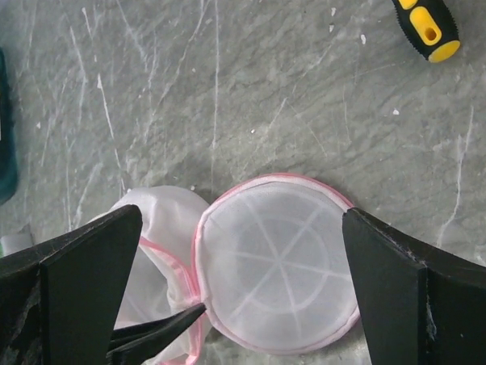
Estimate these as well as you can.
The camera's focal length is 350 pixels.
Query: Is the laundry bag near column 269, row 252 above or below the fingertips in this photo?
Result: The laundry bag near column 269, row 252 appears below the fingertips in the photo.
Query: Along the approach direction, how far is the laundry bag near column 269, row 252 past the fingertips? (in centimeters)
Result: Around 6.8 cm forward.
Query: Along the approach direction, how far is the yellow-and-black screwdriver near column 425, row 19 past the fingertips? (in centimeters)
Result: Around 14.8 cm forward.
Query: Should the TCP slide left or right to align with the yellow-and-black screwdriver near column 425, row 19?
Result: I'm going with right.
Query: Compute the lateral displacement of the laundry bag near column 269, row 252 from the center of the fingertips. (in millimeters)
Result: It's 18 mm right.
